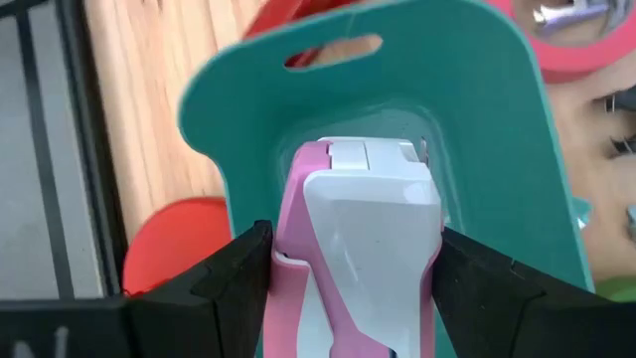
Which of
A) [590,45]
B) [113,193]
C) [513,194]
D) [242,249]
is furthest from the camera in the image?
[113,193]

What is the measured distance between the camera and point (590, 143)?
0.248m

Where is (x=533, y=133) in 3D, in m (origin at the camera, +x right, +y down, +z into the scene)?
(0.103, -0.024, 0.155)

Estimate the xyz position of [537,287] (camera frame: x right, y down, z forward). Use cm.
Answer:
(4.2, 2.1, 6.3)

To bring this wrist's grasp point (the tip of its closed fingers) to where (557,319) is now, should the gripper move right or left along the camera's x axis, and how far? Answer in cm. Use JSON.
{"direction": "right", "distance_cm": 2.9}

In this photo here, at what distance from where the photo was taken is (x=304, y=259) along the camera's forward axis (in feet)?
0.283

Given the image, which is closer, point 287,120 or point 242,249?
point 242,249

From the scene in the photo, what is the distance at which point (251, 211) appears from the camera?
0.235m

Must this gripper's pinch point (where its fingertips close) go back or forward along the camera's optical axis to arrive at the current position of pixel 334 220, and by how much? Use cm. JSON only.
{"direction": "back", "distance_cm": 2.8}

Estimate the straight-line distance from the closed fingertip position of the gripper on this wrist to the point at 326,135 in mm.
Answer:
179

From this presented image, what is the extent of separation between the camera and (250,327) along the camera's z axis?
3.20 inches

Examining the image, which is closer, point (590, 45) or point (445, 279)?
point (445, 279)

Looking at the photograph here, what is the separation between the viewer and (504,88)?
170mm

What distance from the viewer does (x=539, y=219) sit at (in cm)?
16.2

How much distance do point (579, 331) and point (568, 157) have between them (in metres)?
0.257

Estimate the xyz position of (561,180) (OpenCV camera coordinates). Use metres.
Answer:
(0.107, -0.001, 0.141)

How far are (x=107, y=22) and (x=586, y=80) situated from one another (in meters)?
0.443

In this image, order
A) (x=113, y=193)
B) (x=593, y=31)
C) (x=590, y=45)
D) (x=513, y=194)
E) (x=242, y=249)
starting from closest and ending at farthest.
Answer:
(x=242, y=249) < (x=513, y=194) < (x=590, y=45) < (x=593, y=31) < (x=113, y=193)

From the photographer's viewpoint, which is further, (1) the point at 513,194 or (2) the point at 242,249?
(1) the point at 513,194

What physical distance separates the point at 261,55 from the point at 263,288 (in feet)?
0.452

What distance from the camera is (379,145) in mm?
98

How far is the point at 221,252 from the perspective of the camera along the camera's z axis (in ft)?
0.264

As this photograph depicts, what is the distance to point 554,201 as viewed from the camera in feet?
0.485

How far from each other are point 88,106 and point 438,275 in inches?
14.06

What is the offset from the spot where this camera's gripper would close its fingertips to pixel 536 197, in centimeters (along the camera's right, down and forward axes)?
(9.9, -1.1, 5.2)

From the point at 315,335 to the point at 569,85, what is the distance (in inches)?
11.15

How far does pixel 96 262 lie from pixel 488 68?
0.356 m
